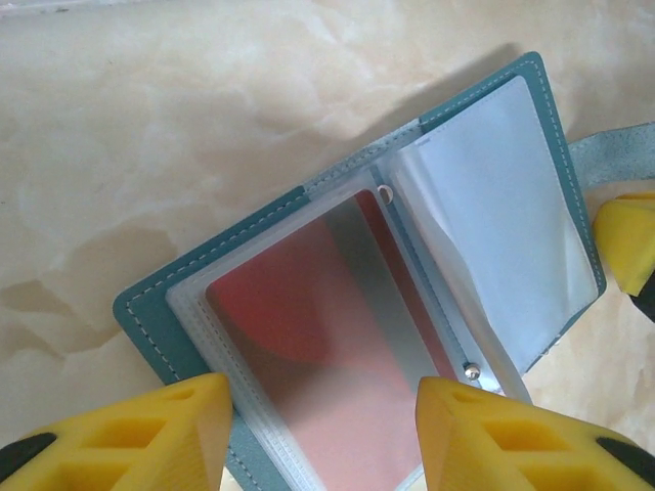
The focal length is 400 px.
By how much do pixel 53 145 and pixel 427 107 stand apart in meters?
0.11

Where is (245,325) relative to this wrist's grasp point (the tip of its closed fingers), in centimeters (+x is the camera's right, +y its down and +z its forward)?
(-2.0, -1.4, 1.0)

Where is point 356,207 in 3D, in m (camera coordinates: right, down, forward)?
(0.010, -0.012, 0.115)

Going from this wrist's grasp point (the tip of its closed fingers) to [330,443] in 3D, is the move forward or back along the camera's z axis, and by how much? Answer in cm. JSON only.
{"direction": "forward", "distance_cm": 2.3}

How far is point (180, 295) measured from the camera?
3.88 inches

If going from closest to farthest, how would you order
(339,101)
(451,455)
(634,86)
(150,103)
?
(451,455) < (150,103) < (339,101) < (634,86)

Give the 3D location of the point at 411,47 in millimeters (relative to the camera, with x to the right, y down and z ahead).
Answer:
(30, -66, 131)

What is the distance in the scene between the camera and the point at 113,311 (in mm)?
97

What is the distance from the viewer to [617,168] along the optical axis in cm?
16.7

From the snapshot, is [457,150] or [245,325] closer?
[245,325]

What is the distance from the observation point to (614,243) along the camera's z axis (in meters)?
0.15

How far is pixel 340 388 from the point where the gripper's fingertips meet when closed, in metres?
0.02

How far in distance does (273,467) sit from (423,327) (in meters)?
0.06

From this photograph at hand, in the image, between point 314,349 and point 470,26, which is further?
point 470,26

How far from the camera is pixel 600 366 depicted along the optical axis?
0.591 ft

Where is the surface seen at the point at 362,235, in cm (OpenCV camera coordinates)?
(1.2, -0.4, 11.6)

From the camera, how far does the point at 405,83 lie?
131 millimetres

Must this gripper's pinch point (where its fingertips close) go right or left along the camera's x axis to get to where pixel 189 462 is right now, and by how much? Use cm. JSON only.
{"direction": "left", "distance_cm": 2.3}

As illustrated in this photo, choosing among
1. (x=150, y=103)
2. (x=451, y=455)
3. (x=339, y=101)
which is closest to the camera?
(x=451, y=455)

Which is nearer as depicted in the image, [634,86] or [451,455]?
[451,455]

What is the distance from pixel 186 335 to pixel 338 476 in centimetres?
6.3

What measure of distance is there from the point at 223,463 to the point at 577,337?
15.7 cm

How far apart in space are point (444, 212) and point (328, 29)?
6.5 centimetres

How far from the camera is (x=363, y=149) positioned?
125 millimetres

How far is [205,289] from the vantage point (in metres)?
0.10

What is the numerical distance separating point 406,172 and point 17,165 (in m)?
0.10

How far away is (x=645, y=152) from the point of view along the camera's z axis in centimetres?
16.5
